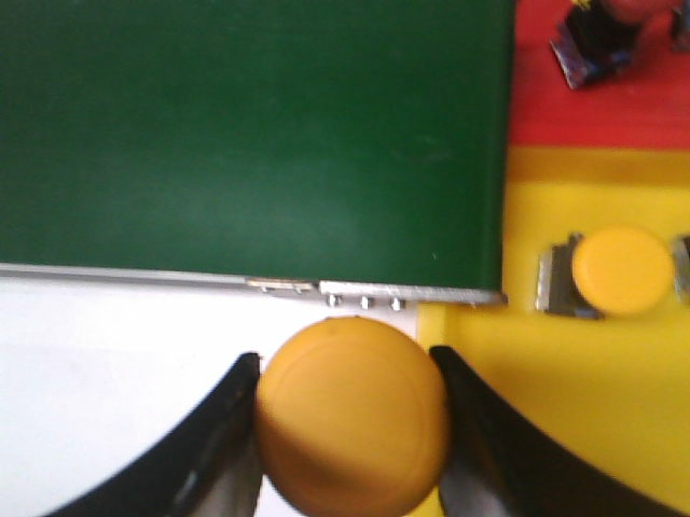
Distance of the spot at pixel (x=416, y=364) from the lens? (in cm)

Approximately 9.5 cm

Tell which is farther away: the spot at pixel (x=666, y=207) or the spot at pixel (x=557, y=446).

The spot at pixel (x=666, y=207)

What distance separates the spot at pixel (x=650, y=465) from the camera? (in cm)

Approximately 26.5 cm

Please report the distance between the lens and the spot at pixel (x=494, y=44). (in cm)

Approximately 24.0 cm

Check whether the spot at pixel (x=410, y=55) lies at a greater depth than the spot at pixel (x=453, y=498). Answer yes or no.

Yes

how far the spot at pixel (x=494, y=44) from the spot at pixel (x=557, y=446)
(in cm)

Approximately 20.6 cm

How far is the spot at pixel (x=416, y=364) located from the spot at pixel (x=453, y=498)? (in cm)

Approximately 2.4 cm

